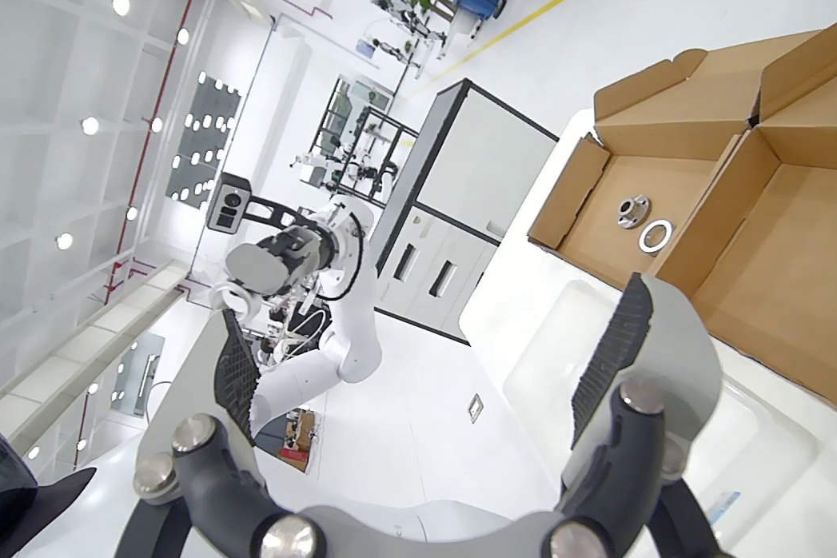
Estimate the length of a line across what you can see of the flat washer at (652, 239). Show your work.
Physical span: about 5.4 cm
Endpoints: (643, 252), (667, 220)
Apparent span = sqrt((667 - 643)^2 + (252 - 220)^2) = 40 px
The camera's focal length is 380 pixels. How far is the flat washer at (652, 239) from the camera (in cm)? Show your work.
Depth = focal length * physical span / apparent span = 380 * 5.4 / 40 = 51.3 cm
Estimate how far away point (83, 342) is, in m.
4.682
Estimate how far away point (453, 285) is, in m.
1.238
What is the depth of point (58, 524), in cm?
35.3
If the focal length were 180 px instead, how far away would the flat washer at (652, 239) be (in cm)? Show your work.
Depth = focal length * physical span / apparent span = 180 * 5.4 / 40 = 24.3 cm
